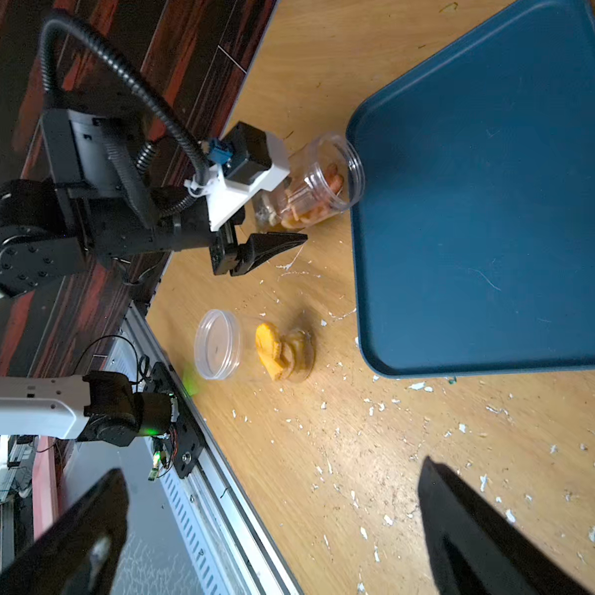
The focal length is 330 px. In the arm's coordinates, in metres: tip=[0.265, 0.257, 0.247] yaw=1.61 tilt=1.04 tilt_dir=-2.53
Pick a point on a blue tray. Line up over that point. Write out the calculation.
Blue tray: at (519, 269)
Spot straight below the gripper: (479, 448)
Offset right in the picture ≈ 0.052 m
Offset up in the picture ≈ 0.125 m
Picture right, in the arm's axes = (cos(yaw), sin(yaw)) = (cos(1.61), sin(1.61)) = (-0.039, 0.999)
Picture up, in the arm's axes = (-sin(yaw), cos(yaw)) = (-0.999, -0.039)
Move = offset right × picture right + offset up × picture up = 0.052 × (-0.039, 0.999) + 0.125 × (-0.999, -0.039) = (-0.127, 0.047) m
New position = tip + move = (0.265, 0.257) + (-0.127, 0.047) = (0.138, 0.304) m
Length of the move = √((-0.127)² + 0.047²) = 0.135 m
Lined up before moving (within 0.02 m)? 0.135 ≥ 0.02, so no
